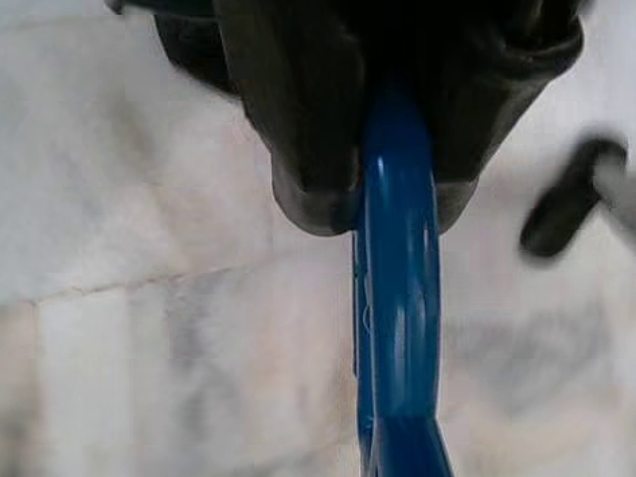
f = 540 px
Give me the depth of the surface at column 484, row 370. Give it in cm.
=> 69.4cm.
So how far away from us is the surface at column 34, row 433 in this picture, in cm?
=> 67.4cm.
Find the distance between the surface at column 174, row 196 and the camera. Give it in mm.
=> 643mm.
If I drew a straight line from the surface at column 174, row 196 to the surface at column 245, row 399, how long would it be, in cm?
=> 26.9cm.
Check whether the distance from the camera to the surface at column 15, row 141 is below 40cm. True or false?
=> False.
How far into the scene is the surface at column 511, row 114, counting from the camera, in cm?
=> 6.5cm.
